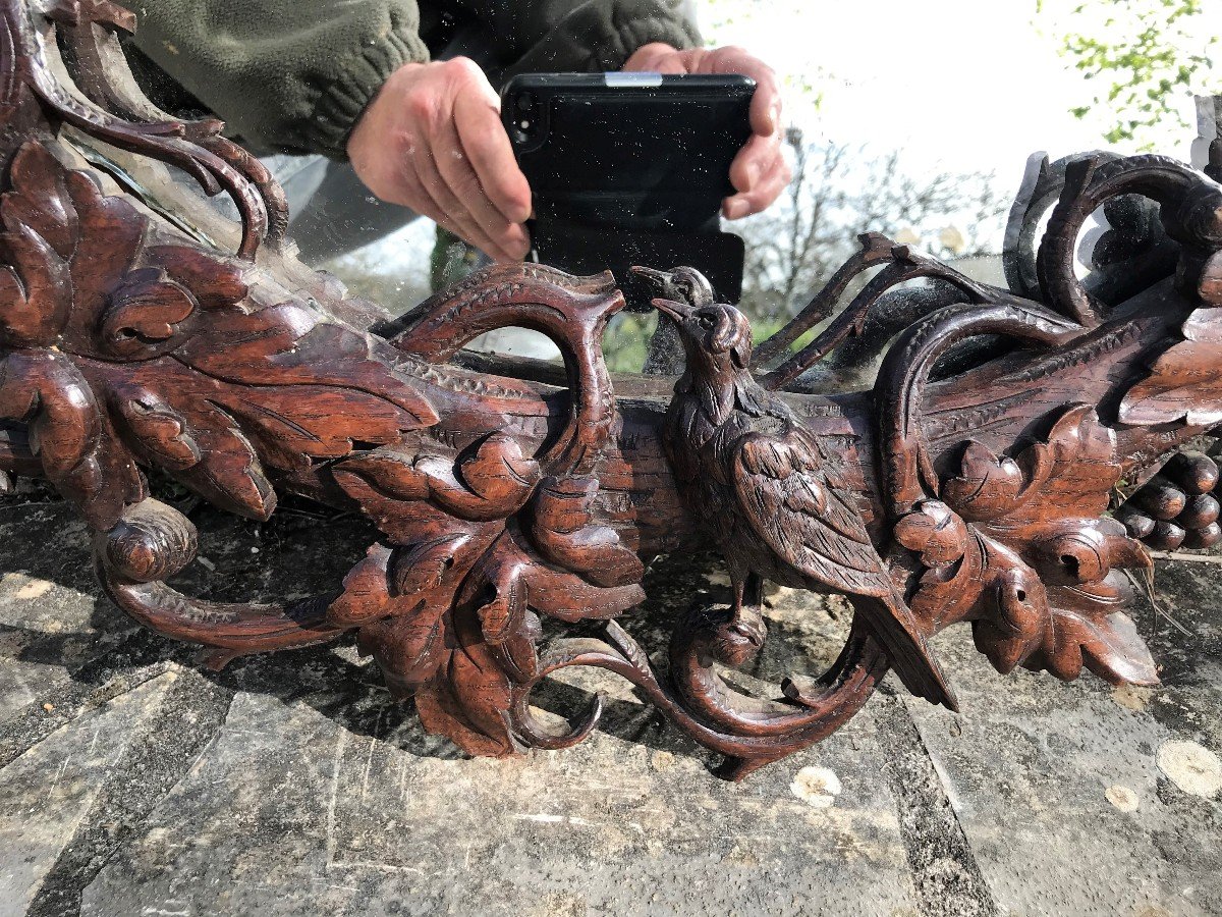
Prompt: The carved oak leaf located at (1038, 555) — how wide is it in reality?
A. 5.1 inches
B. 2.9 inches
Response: B

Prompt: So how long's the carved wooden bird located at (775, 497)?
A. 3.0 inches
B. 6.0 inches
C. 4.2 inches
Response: B

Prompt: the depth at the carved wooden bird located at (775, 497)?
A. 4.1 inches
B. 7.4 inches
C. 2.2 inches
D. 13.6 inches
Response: D

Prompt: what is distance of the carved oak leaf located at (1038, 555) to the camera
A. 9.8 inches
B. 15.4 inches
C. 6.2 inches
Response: B

